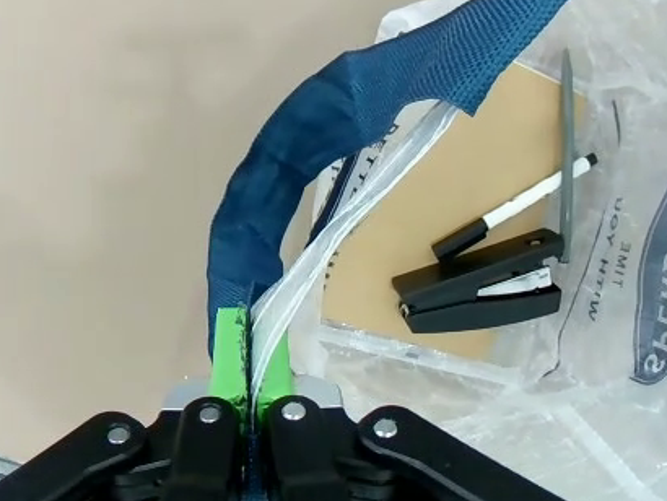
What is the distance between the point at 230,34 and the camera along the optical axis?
14.83 inches

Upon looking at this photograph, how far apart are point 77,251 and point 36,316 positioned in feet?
0.204

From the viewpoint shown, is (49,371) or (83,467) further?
(49,371)

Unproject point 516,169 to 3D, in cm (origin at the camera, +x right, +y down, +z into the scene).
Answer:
(13.5, -5.7, 41.5)

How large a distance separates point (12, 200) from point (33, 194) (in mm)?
18

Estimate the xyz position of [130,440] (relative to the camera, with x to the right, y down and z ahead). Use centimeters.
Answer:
(-3.6, 3.5, 10.0)

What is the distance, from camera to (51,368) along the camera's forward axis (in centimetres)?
40.8

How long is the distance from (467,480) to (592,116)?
363 mm

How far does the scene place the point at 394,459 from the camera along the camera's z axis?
0.102 m

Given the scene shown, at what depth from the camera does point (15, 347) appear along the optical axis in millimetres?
401

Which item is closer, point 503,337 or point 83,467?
point 83,467

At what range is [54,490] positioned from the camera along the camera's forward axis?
8.6 centimetres

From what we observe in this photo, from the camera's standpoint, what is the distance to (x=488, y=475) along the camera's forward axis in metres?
0.097

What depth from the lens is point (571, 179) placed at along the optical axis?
0.405m

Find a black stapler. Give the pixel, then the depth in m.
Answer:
(482, 290), 0.412 m

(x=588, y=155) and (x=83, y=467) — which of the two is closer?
(x=83, y=467)

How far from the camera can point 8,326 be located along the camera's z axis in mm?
397

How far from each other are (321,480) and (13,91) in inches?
15.02
